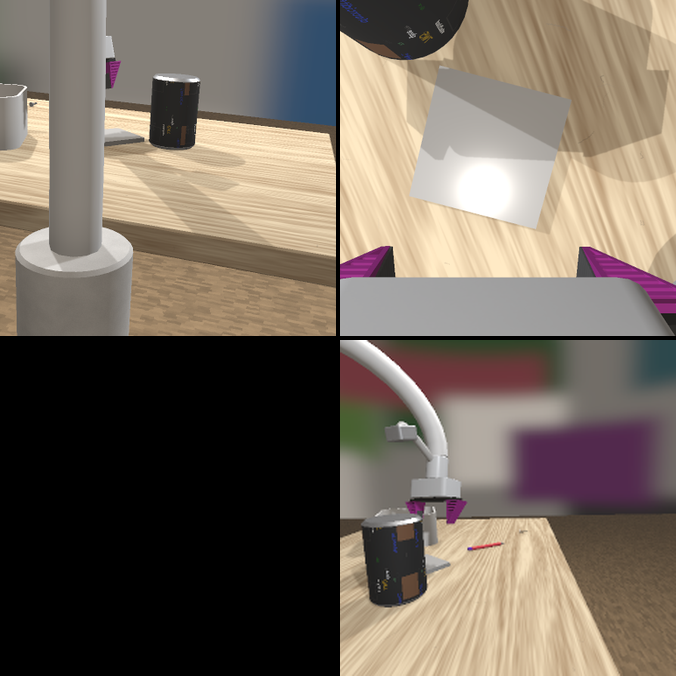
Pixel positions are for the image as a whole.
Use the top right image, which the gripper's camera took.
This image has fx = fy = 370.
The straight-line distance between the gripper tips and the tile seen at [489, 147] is 0.08 meters.
